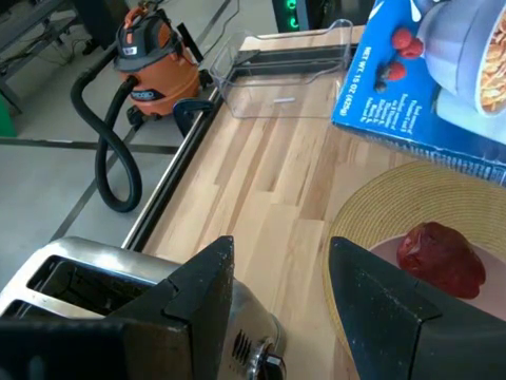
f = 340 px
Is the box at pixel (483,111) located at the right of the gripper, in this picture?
Yes
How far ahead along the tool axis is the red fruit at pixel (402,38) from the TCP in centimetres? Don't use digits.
Twenty-six centimetres
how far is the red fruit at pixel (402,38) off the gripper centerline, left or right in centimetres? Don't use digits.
Right by thirteen centimetres
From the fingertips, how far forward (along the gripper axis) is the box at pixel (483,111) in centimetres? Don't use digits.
Nineteen centimetres
